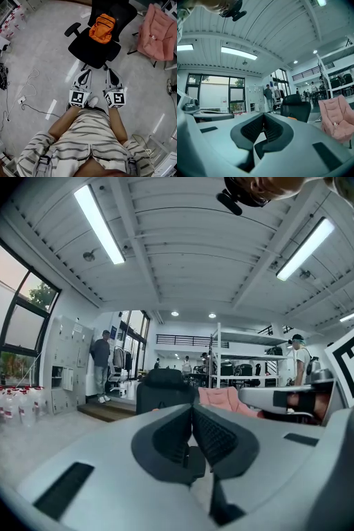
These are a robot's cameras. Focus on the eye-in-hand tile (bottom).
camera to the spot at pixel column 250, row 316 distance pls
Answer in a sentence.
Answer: In this image, the depth of the spot at pixel column 250, row 316 is roughly 236.7 cm.
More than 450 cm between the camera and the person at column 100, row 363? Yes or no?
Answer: no
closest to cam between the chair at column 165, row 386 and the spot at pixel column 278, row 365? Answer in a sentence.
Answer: Out of the chair at column 165, row 386 and the spot at pixel column 278, row 365, closest to the camera is the chair at column 165, row 386.
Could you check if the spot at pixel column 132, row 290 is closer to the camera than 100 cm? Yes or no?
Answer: no
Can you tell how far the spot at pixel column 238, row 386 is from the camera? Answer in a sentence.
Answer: In camera coordinates, the spot at pixel column 238, row 386 has a depth of 364.8 cm.
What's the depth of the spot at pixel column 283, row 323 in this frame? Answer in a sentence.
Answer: The camera sees the spot at pixel column 283, row 323 at a depth of 218.6 cm.
